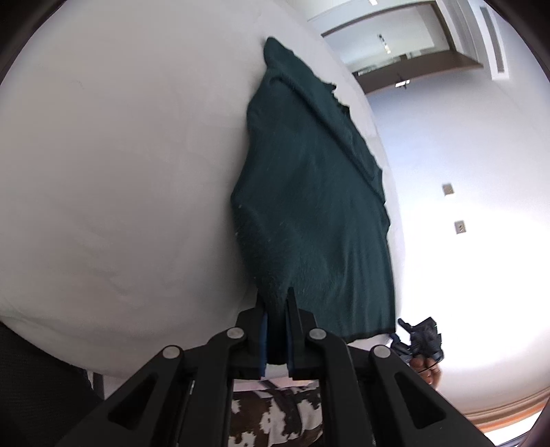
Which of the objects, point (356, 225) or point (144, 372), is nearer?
point (144, 372)

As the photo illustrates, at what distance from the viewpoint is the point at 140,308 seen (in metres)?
0.094

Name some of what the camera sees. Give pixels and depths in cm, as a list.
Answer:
- white bed sheet (120, 172): 9.8 cm
- dark green knitted garment (309, 193): 22.7 cm

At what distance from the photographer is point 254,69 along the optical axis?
0.734 feet

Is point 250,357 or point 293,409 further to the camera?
point 293,409

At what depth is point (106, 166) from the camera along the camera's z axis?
90mm

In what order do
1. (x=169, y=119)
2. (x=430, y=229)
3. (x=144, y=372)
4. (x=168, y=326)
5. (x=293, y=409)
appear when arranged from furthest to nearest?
(x=430, y=229) > (x=293, y=409) > (x=169, y=119) > (x=168, y=326) > (x=144, y=372)

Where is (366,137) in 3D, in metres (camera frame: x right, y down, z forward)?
(0.324, -0.351, 0.633)

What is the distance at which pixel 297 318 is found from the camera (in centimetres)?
9.2

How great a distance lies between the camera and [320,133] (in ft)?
0.947

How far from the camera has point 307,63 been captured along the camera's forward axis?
40.6 cm

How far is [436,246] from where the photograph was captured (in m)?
1.174

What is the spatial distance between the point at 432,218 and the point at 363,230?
136.0cm

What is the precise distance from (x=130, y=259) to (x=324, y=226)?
0.646 ft

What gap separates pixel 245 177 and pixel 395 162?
1.819m

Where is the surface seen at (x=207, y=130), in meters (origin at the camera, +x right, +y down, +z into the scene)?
(-0.056, -0.088, 0.153)

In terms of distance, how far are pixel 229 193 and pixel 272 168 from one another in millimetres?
51

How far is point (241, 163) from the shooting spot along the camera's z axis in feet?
0.577
